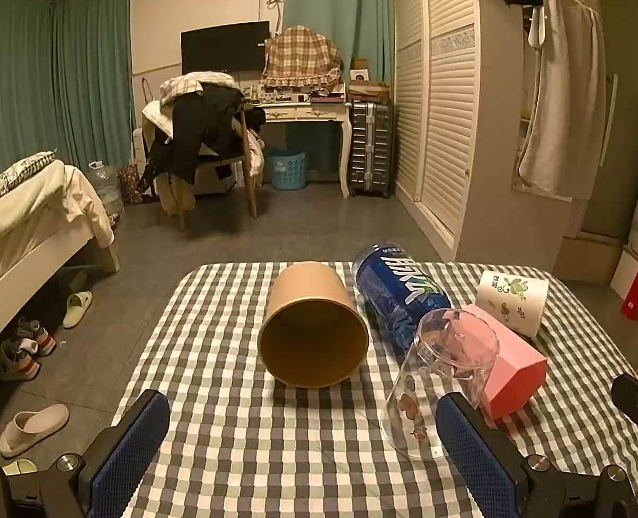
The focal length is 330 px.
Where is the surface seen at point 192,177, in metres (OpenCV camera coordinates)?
(-0.693, -0.467, 1.680)

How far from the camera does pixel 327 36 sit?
221.6 centimetres

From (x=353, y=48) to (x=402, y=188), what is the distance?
1252mm

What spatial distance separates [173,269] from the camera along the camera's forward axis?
1496mm

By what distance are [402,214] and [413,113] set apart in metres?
0.725

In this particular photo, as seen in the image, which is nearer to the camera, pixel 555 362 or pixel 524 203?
pixel 555 362

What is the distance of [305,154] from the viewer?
2512 millimetres

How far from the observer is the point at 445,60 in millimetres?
1428

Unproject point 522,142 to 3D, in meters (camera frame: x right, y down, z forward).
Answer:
(0.858, -0.520, 1.129)

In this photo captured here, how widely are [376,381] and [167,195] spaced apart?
76.80 inches

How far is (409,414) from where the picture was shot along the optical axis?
0.193 m

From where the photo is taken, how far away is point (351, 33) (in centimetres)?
219.3

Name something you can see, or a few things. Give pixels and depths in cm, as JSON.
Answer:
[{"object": "worktop", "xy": [293, 511], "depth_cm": 16.3}]

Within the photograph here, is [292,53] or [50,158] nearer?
[50,158]

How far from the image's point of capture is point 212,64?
7.486ft

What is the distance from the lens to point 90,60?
2209mm

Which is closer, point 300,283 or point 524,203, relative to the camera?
point 300,283

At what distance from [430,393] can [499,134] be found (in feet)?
4.220
